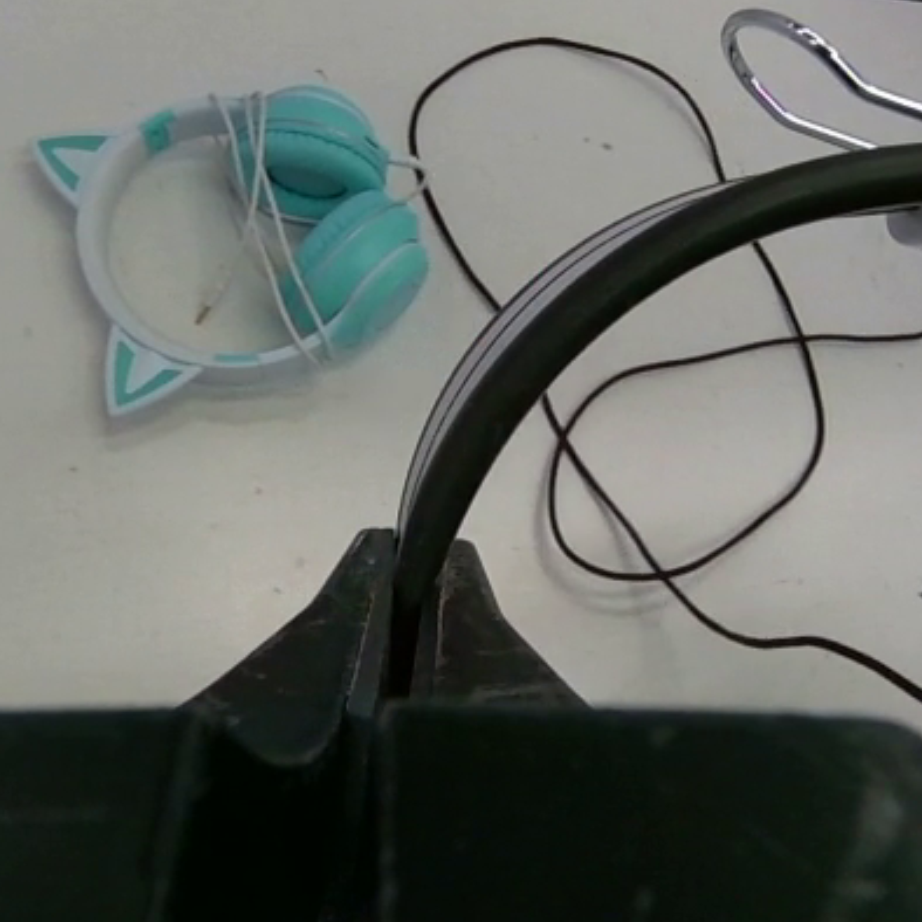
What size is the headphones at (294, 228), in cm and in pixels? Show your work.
True span ≈ 17.6 cm
Endpoints: (86, 280), (407, 201)
Apparent span = √((407 - 86)² + (280 - 201)²) = 331 px
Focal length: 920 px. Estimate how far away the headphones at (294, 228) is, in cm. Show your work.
Depth = focal length · true span / apparent span = 920 · 17.6 / 331 = 48.9 cm
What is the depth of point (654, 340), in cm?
61.2
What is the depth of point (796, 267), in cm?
67.4
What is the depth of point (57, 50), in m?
0.553
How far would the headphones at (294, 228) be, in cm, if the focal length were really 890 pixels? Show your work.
Depth = focal length · true span / apparent span = 890 · 17.6 / 331 = 47.3 cm
